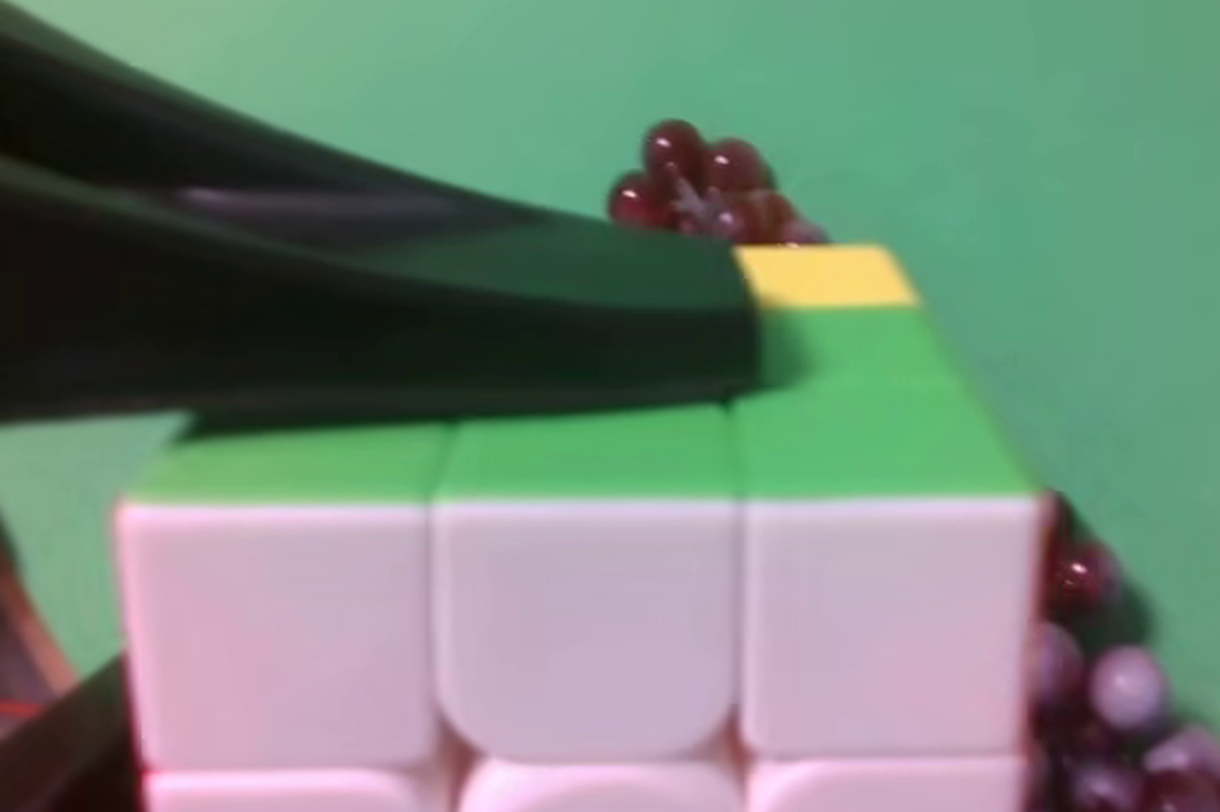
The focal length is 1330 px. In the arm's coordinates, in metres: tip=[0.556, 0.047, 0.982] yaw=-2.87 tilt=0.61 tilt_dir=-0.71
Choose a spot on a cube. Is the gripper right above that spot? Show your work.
Cube: at (587, 638)
Spot straight below the gripper: (755, 665)
Error right in the picture: about 0.002 m
Error up in the picture: about 0.007 m
Picture right, in the arm's axes = (cos(yaw), sin(yaw)) = (cos(-2.87), sin(-2.87)) = (-0.963, -0.268)
Picture up, in the arm's axes = (-sin(yaw), cos(yaw)) = (0.268, -0.963)
Move = error right * picture right + error up * picture up = 0.002 * (-0.963, -0.268) + 0.007 * (0.268, -0.963) = (0.000, -0.007) m
New position = tip + move = (0.556, 0.047) + (0.000, -0.007) = (0.556, 0.040) m
Length of the move = sqrt(0.000^2 + (-0.007)^2) = 0.007 m
Lined up (within 0.02 m)? 0.007 < 0.02, so yes
